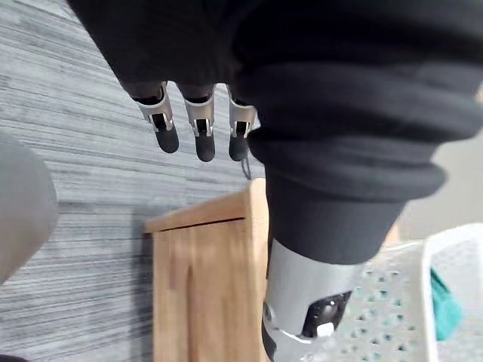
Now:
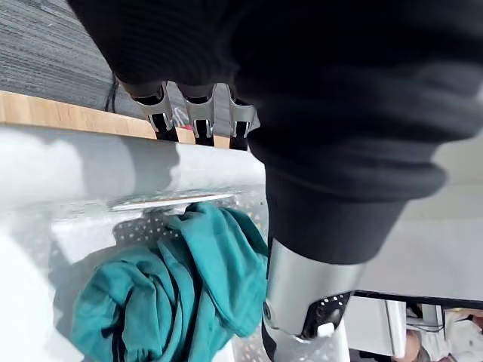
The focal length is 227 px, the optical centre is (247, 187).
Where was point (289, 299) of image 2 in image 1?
on the gripper
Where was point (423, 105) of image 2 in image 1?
on the gripper
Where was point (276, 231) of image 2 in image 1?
on the gripper
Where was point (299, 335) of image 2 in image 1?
on the gripper
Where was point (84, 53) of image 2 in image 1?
hidden
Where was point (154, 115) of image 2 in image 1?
on the gripper
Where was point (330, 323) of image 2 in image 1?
on the gripper
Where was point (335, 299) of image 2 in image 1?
on the gripper
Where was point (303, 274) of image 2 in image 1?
on the gripper
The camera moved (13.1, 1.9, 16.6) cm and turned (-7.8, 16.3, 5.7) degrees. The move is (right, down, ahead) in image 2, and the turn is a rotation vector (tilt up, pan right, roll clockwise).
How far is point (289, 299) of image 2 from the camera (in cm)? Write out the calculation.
Match in image 1: it moves with the camera, so can't triangulate
Depth by eye ~ 7.3 cm
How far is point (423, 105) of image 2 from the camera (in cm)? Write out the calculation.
Match in image 1: it moves with the camera, so can't triangulate
Depth by eye ~ 4.7 cm
